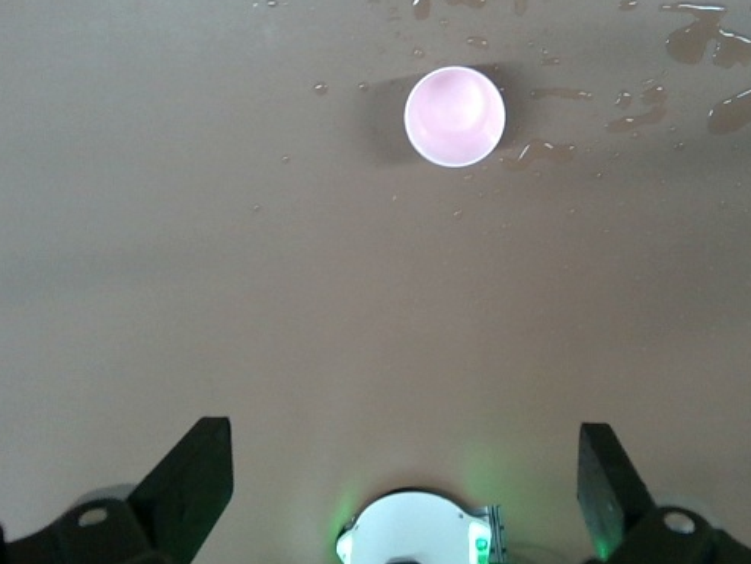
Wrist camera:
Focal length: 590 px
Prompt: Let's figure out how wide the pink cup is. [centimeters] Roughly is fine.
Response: 8

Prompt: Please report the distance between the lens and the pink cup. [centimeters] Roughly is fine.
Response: 49

